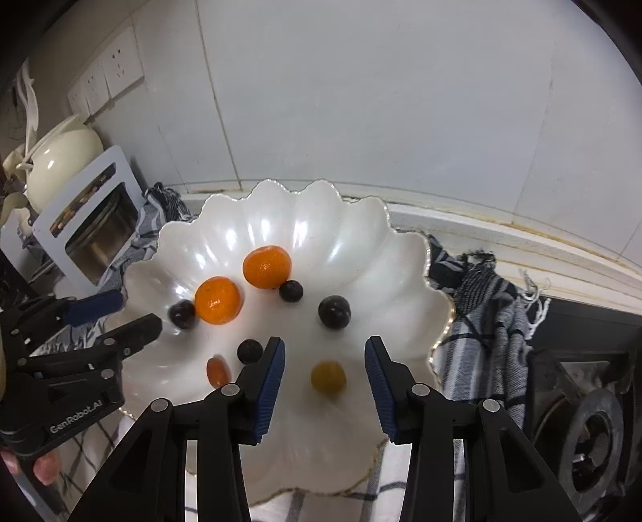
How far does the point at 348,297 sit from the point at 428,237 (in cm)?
11.2

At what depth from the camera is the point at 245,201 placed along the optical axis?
254 millimetres

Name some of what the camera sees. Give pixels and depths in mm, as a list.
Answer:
- bowl [401, 257]: 202 mm

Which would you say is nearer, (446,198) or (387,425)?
(387,425)

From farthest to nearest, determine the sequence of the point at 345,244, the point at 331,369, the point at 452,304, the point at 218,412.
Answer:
1. the point at 345,244
2. the point at 331,369
3. the point at 452,304
4. the point at 218,412

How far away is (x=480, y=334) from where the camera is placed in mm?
185

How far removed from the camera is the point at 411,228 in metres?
0.264

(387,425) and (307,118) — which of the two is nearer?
(387,425)

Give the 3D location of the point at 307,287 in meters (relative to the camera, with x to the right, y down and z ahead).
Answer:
(-0.017, 0.011, 0.240)

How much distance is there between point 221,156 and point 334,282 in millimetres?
208

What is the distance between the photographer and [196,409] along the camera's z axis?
0.227ft

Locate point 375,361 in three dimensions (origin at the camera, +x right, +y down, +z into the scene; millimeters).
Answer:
(21, 36, 99)

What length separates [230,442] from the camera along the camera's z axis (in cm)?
5.3

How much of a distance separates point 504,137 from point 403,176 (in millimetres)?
118

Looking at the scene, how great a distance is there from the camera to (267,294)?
0.778 feet

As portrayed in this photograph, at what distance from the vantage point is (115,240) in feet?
0.926

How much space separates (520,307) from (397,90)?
225 millimetres

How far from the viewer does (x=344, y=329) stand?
209mm
